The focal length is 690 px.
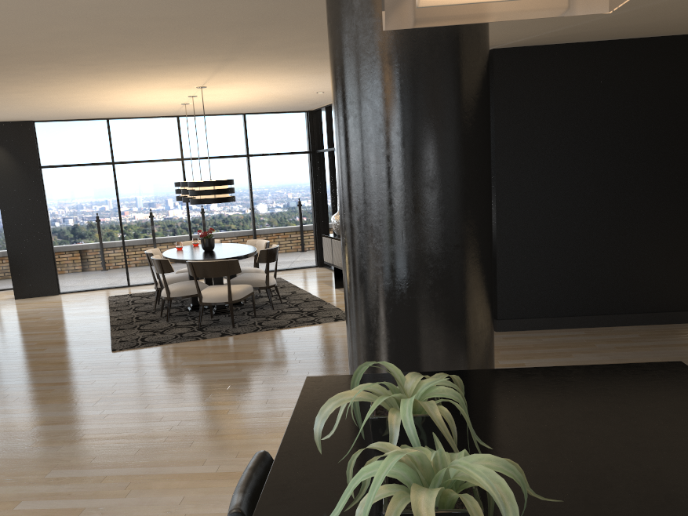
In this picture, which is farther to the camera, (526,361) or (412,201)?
(526,361)

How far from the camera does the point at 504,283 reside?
6.96 meters

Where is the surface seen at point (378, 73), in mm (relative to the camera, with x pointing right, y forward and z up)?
(146, 3000, 775)

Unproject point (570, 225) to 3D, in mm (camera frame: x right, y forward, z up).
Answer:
(2225, 6843, 315)

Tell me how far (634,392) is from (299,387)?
3.92 meters

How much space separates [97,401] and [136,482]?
1777 mm

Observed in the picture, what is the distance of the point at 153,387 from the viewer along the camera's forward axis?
5816 millimetres

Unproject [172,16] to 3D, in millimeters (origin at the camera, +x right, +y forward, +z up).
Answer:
(-1090, 4568, 1536)

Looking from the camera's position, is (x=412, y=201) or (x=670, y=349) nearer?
(x=412, y=201)

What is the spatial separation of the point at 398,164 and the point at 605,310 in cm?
465

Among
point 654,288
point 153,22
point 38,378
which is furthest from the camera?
point 654,288

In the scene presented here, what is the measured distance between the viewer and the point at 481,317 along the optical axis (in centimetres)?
337

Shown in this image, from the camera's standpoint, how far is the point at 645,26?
6.03m

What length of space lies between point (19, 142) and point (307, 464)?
10.8 m

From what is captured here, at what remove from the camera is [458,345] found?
10.7ft

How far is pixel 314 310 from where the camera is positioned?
858cm

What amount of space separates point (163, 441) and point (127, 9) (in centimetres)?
274

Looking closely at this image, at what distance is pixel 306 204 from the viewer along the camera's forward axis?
12.5 m

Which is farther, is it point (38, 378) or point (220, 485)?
point (38, 378)

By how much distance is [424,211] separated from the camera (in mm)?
3098

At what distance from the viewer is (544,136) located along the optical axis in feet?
22.1

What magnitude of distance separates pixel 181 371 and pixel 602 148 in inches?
177

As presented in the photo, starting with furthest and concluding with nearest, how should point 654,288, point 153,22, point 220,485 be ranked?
point 654,288
point 153,22
point 220,485
